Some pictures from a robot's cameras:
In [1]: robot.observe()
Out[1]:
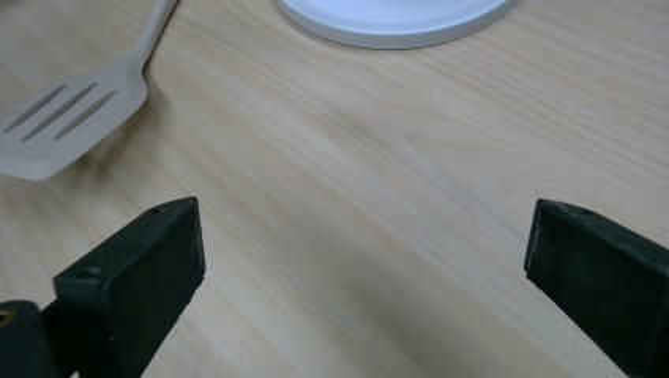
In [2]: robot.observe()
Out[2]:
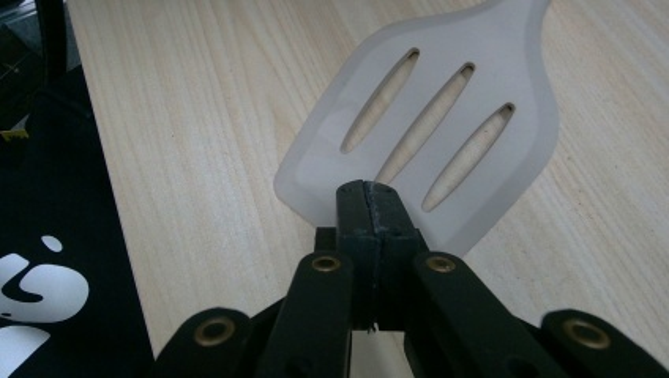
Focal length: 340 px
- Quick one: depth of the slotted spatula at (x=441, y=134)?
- Somewhere near 12.1 centimeters.
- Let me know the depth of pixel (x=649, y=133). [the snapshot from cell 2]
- Looks like 11.4 centimeters.
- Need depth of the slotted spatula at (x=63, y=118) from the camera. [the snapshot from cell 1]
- Approximately 19.4 centimeters.
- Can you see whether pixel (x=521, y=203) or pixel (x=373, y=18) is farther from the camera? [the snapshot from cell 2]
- Pixel (x=373, y=18) lies farther out.
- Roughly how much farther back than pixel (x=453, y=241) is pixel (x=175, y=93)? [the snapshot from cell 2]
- Just about 2.6 centimeters.
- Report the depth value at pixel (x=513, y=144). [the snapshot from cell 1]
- Estimated at 19.2 centimeters.
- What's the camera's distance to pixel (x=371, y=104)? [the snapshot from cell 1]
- Around 21.3 centimeters.
